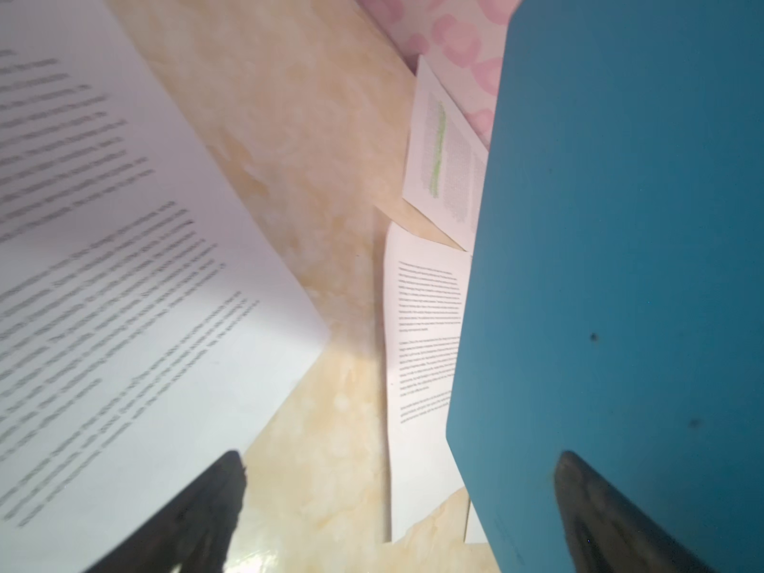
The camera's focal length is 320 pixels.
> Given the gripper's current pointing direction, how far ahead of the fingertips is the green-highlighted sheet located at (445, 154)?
Something like 43.3 centimetres.
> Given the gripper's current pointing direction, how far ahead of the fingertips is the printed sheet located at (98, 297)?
Something like 8.5 centimetres.
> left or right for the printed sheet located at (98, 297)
Pretty sure it's left.
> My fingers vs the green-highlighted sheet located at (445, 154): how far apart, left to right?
My estimate is 7.7 centimetres to the right.
